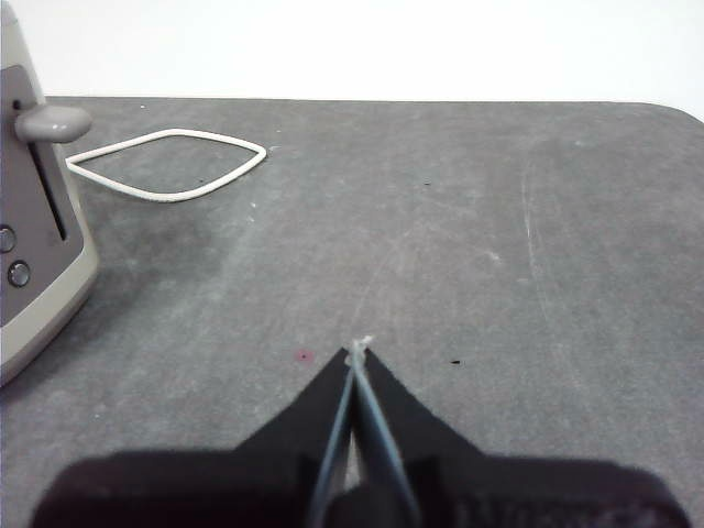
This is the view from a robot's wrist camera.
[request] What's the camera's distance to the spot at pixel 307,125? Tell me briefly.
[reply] 62.6 centimetres or so.
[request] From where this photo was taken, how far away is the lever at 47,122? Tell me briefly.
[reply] It's about 24.0 centimetres away.
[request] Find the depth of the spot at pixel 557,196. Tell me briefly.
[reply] It's roughly 46.7 centimetres from the lens.
